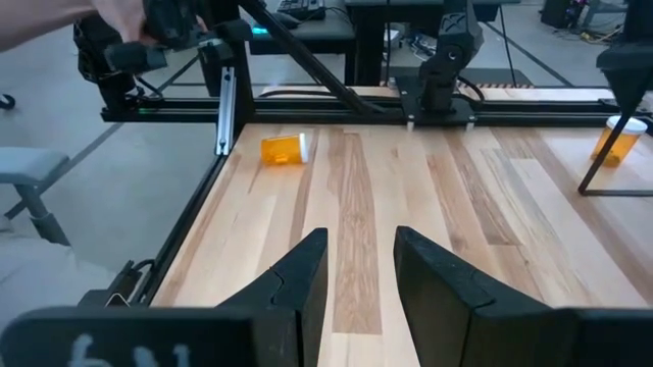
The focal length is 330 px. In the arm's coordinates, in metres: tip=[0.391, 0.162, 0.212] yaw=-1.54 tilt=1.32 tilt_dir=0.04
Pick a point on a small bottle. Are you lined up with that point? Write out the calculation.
Small bottle: at (284, 151)
Where the gripper would land if it went straight down: below the picture
Offset right in the picture ≈ -0.091 m
Offset up in the picture ≈ 0.367 m
Picture right, in the arm's axes = (cos(yaw), sin(yaw)) = (cos(-1.54), sin(-1.54)) = (0.031, -1.000)
Picture up, in the arm's axes = (-sin(yaw), cos(yaw)) = (1.000, 0.031)
Move = offset right × picture right + offset up × picture up = -0.091 × (0.031, -1.000) + 0.367 × (1.000, 0.031) = (0.364, 0.102) m
Goal = tip + move = (0.391, 0.162) + (0.364, 0.102) = (0.755, 0.264) m
Length of the move = √(0.364² + 0.102²) = 0.378 m
Lined up (within 0.02 m)? 0.378 ≥ 0.02, so no
